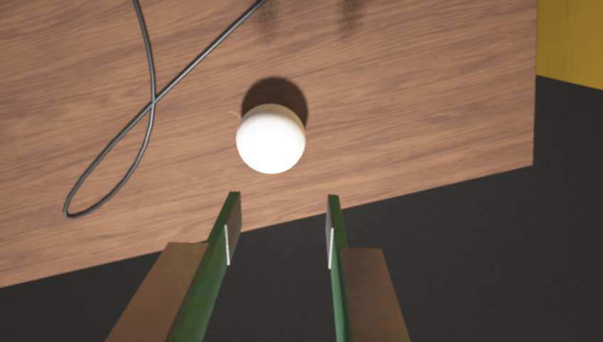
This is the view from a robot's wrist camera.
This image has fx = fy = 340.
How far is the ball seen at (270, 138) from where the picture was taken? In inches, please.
10.3
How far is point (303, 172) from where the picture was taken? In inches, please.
13.3
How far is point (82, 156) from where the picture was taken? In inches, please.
12.8
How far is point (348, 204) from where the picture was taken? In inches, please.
13.9
